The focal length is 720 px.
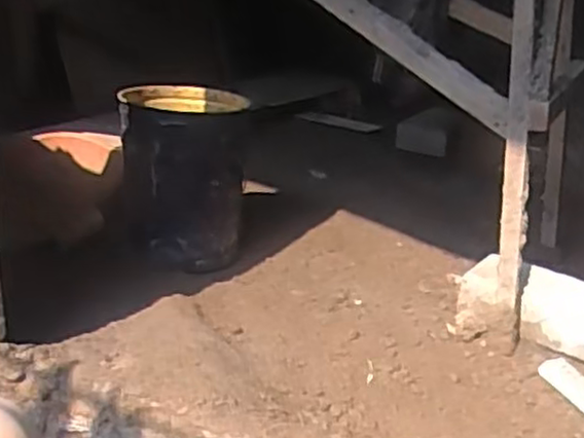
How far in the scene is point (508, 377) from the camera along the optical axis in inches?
53.43

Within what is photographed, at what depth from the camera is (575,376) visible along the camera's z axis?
130.1 centimetres

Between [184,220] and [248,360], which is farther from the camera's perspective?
[184,220]

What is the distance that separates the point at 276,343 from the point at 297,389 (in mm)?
171

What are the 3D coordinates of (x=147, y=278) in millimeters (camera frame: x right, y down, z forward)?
(-325, 133, 1627)

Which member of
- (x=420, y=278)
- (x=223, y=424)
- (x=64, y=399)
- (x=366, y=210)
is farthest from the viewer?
(x=366, y=210)

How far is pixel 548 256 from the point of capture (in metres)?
2.03

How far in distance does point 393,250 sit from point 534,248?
427 millimetres

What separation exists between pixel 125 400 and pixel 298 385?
325 mm

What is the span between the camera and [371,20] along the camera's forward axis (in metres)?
1.40

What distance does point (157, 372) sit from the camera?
108.0cm

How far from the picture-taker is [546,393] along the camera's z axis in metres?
1.31

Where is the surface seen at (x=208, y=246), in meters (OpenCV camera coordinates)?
(-0.189, 0.062, 1.629)

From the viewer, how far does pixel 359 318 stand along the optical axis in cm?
151.5

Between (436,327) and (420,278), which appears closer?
(436,327)

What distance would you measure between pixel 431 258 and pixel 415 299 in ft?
0.97

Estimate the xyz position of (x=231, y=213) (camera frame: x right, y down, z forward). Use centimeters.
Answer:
(-13.8, -1.3, 164.9)

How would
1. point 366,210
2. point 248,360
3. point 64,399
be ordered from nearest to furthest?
point 64,399 → point 248,360 → point 366,210

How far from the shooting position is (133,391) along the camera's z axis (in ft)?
3.39

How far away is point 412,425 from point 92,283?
0.83 m

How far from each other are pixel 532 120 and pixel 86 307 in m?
1.03

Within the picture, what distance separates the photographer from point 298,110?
292.3 centimetres

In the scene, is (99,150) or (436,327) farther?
(99,150)
